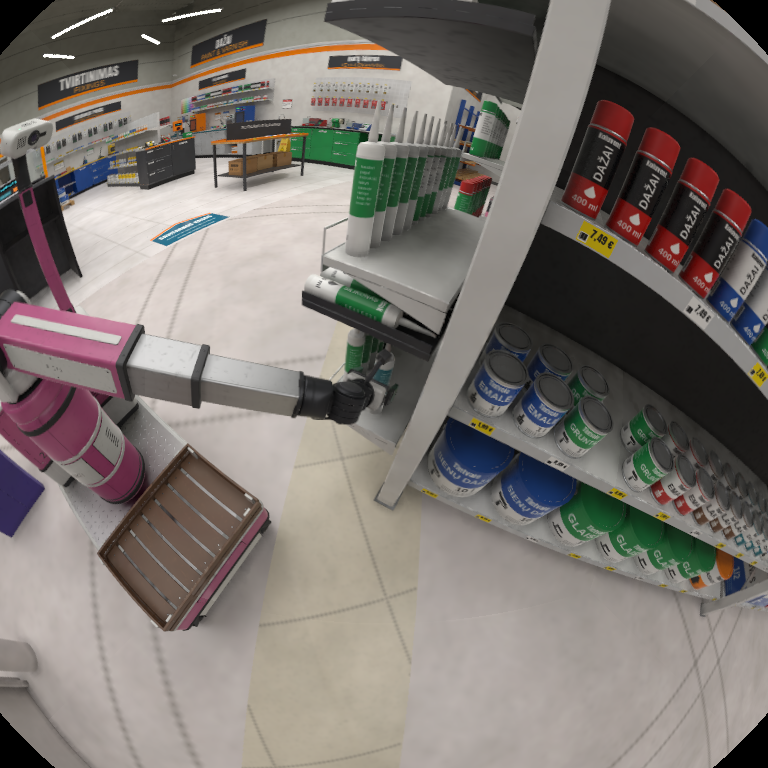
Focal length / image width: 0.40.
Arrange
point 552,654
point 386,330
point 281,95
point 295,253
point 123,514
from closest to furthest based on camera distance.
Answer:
point 386,330 < point 123,514 < point 552,654 < point 295,253 < point 281,95

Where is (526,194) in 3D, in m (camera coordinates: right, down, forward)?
(0.183, -0.243, 0.309)

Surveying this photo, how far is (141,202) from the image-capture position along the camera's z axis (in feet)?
10.889

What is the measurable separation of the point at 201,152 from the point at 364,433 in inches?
407.75

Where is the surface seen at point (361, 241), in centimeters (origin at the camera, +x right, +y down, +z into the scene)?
(-4.3, -26.9, 53.2)

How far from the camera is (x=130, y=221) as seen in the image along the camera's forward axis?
9.015ft

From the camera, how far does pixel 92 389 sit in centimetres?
38.2

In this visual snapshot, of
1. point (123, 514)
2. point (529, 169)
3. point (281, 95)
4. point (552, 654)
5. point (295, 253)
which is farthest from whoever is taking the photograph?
point (281, 95)

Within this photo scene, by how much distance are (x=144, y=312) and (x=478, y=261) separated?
2.215 meters

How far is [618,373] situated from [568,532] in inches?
25.52

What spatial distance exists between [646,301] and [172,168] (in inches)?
292.35

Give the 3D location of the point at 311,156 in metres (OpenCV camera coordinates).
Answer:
(-1.604, -5.033, 5.305)

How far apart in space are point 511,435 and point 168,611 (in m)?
1.058

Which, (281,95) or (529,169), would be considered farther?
(281,95)

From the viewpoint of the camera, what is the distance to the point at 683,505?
0.557 m

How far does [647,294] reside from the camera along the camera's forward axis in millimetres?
763

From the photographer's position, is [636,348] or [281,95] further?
[281,95]

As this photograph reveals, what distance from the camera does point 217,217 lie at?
110.71 inches

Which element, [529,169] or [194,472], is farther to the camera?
[194,472]

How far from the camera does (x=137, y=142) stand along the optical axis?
376.7cm

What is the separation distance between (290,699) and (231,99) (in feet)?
36.310

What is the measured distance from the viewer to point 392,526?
109.1cm

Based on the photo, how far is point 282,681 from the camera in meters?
0.630
